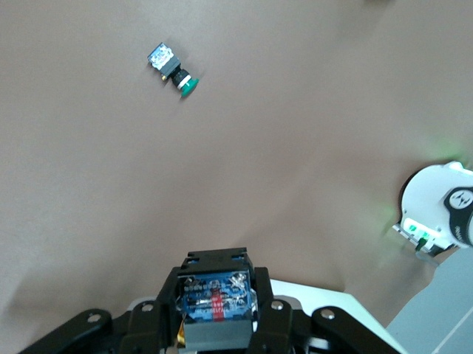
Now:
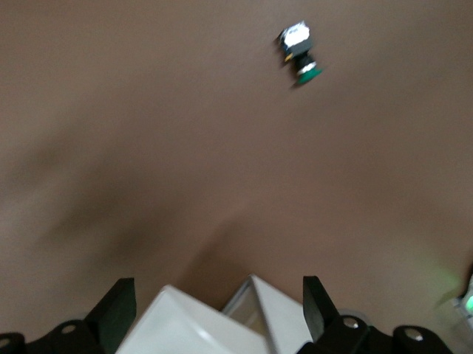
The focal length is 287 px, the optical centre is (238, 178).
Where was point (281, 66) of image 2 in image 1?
[163, 84]
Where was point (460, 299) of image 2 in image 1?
[398, 224]
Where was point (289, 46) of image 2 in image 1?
[159, 68]
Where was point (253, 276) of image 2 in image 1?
hidden
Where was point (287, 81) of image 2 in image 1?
[174, 96]
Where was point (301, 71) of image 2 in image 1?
[180, 86]
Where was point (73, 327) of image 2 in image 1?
on the gripper
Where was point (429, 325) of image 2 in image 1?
[382, 253]
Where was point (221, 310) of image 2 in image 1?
hidden
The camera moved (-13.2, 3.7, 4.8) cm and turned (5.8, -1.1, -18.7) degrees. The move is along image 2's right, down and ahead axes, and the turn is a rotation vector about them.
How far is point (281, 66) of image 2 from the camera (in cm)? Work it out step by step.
In image 1: (163, 84)
Lens distortion: small
Corrected for the turn = (163, 84) rotated by (-5.8, 1.1, 18.7) degrees = (199, 98)
Shift in x = 199 - 281 = -82 px
Pixels from centre = 199 - 238 = -39 px
Depth = (focal length · move right - pixels from centre · move ahead) / shift = (287 · (-13.2) - (-39) · 4.8) / (-82) = (-3788.4 - (-187.2)) / (-82) = -3601.2 / (-82) = 43.9 cm
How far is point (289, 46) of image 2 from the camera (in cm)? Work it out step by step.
In image 1: (159, 68)
Lens distortion: small
Corrected for the turn = (159, 68) rotated by (-5.8, 1.1, 18.7) degrees = (201, 82)
Shift in x = 201 - 289 = -88 px
Pixels from centre = 201 - 238 = -37 px
Depth = (focal length · move right - pixels from centre · move ahead) / shift = (287 · (-13.2) - (-37) · 4.8) / (-88) = (-3788.4 - (-177.6)) / (-88) = -3610.8 / (-88) = 41.0 cm
